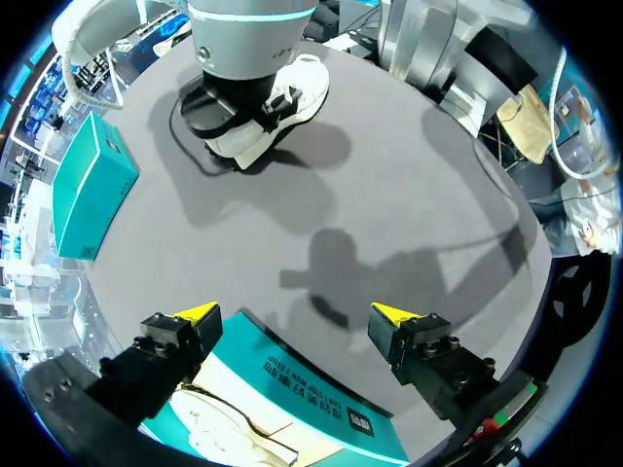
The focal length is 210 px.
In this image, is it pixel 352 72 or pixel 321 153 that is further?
pixel 352 72

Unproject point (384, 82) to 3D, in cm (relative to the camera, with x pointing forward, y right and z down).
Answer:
(36.7, 18.8, -36.0)

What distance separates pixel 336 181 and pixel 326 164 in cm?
3.5

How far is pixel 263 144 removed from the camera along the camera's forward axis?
1.098 ft

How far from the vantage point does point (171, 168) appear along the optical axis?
14.23 inches

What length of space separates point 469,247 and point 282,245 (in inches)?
13.72

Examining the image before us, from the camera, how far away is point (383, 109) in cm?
35.3

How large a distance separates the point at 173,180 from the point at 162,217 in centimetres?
8.1

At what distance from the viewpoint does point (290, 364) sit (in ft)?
0.854

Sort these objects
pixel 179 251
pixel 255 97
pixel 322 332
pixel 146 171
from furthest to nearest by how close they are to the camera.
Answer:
1. pixel 146 171
2. pixel 179 251
3. pixel 322 332
4. pixel 255 97

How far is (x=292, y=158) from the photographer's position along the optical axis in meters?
0.345

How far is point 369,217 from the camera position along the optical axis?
32.1 cm

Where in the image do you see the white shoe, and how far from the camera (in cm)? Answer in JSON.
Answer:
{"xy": [300, 87], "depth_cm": 29.9}

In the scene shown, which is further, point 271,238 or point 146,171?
point 146,171

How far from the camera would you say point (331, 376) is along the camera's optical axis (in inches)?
11.16

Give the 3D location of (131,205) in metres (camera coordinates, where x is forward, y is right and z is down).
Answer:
(0.357, -0.413, -0.065)

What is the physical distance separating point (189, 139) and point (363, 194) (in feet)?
1.258

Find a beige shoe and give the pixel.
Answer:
[235, 428]

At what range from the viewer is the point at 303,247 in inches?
12.61
